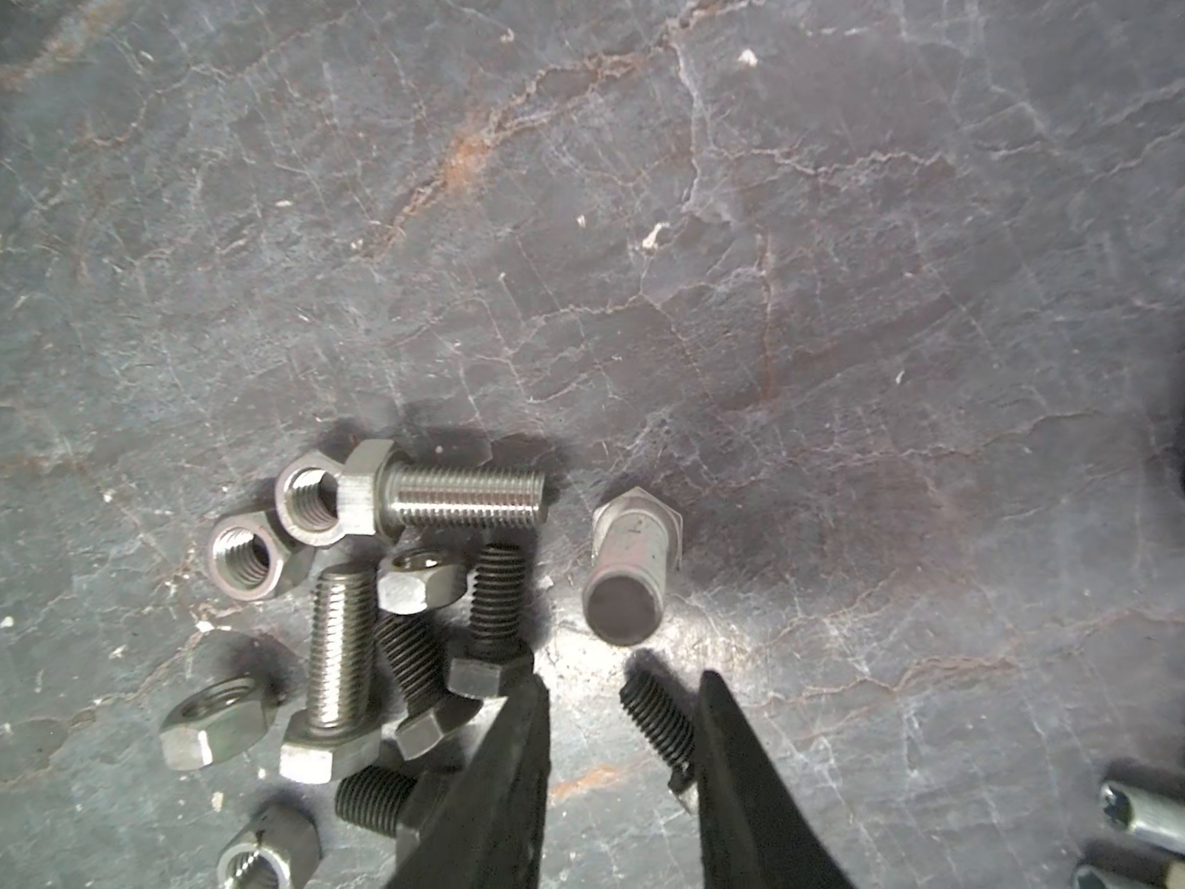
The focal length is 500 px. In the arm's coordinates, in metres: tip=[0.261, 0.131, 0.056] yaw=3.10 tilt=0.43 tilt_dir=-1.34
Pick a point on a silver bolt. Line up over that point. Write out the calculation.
Silver bolt: at (1176, 825)
Where the gripper would land: (638, 607)
Gap right in the image: about 0.133 m
Gap up in the image: about -0.044 m
Image right, in the arm's axes = (cos(yaw), sin(yaw)) = (cos(3.10), sin(3.10)) = (-0.999, 0.042)
Image up, in the arm's axes = (-sin(yaw), cos(yaw)) = (-0.042, -0.999)
Move = gap right * image right + gap up * image up = 0.133 * (-0.999, 0.042) + (-0.044) * (-0.042, -0.999) = (-0.131, 0.050) m
Target = tip + move = (0.261, 0.131) + (-0.131, 0.050) = (0.130, 0.181) m
Distance to move = sqrt((-0.131)^2 + 0.050^2) = 0.140 m
Lined up to begin with (within 0.02 m)? 0.140 >= 0.02, so no
